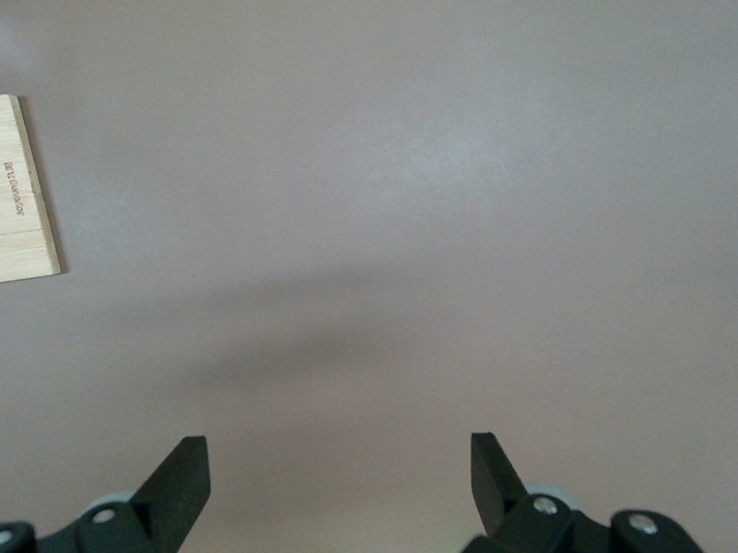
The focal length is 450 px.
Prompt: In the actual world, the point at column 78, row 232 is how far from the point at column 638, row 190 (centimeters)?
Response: 76.2 centimeters

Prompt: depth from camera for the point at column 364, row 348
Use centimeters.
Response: 62.9 centimeters

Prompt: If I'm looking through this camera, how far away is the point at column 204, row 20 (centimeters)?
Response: 56.8 centimeters

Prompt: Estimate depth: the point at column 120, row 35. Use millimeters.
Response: 573 millimeters

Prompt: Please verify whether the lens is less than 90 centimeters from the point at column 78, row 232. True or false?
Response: True

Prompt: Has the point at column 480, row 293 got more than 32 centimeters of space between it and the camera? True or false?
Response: True

